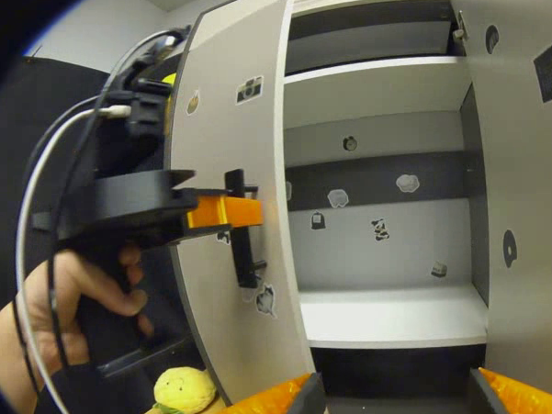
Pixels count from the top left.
(1) What distance separates the shoe cabinet at column 389, row 316 from the camera, in centimeters?
Solution: 42.6 centimeters
(2) Distance of the spot at column 527, row 225 from camera < 7 centimeters? Yes or no?
Solution: no
(3) Compared with the spot at column 467, row 208, is the spot at column 314, row 406 closer to the camera? Yes or no?
Solution: yes
(4) Find the distance between the spot at column 413, row 359 and the camera. Measure in centimeters.
Solution: 50.8 centimeters
(5) Which is at a greater distance from the camera, the spot at column 433, row 105 or the spot at column 551, row 102?
Solution: the spot at column 433, row 105
(6) I need the actual distance from the spot at column 467, row 208 to the shoe cabinet at column 389, row 316, not the on-screen one. Measure in centimeters.
Solution: 30.4 centimeters
